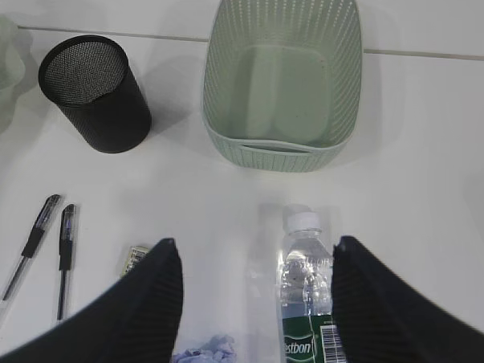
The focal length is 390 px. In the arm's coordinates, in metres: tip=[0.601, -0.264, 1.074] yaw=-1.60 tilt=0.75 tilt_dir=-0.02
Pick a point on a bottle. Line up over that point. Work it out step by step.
Bottle: pixel (313, 345)
Where the gripper would land: (251, 285)
Error right in the picture ≈ 0.049 m
Error up in the picture ≈ -0.050 m
Picture right, in the arm's axes = (cos(yaw), sin(yaw)) = (cos(-1.60), sin(-1.60)) = (-0.029, -1.000)
Picture up, in the arm's axes = (-sin(yaw), cos(yaw)) = (1.000, -0.029)
Move = error right × picture right + error up × picture up = 0.049 × (-0.029, -1.000) + (-0.050) × (1.000, -0.029) = (-0.051, -0.048) m
Target = tip + move = (0.601, -0.264) + (-0.051, -0.048) = (0.550, -0.312) m
Distance to move = √((-0.051)² + (-0.048)²) = 0.070 m
Lined up to begin with (within 0.02 m)? 0.070 ≥ 0.02, so no
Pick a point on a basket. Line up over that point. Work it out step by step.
Basket: pixel (284, 67)
Where the gripper would land: (251, 285)
Error right in the picture ≈ 0.043 m
Error up in the picture ≈ 0.264 m
Picture right, in the arm's axes = (cos(yaw), sin(yaw)) = (cos(-1.60), sin(-1.60)) = (-0.029, -1.000)
Picture up, in the arm's axes = (-sin(yaw), cos(yaw)) = (1.000, -0.029)
Move = error right × picture right + error up × picture up = 0.043 × (-0.029, -1.000) + 0.264 × (1.000, -0.029) = (0.263, -0.051) m
Target = tip + move = (0.601, -0.264) + (0.263, -0.051) = (0.864, -0.315) m
Distance to move = √(0.263² + (-0.051)²) = 0.268 m
Lined up to begin with (within 0.02 m)? 0.268 ≥ 0.02, so no
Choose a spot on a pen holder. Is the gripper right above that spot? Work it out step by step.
Pen holder: pixel (86, 76)
Where the gripper would land: (251, 285)
Error right in the picture ≈ -0.178 m
Error up in the picture ≈ 0.218 m
Picture right, in the arm's axes = (cos(yaw), sin(yaw)) = (cos(-1.60), sin(-1.60)) = (-0.029, -1.000)
Picture up, in the arm's axes = (-sin(yaw), cos(yaw)) = (1.000, -0.029)
Move = error right × picture right + error up × picture up = -0.178 × (-0.029, -1.000) + 0.218 × (1.000, -0.029) = (0.223, 0.172) m
Target = tip + move = (0.601, -0.264) + (0.223, 0.172) = (0.824, -0.092) m
Distance to move = √(0.223² + 0.172²) = 0.282 m
Lined up (within 0.02 m)? 0.282 ≥ 0.02, so no
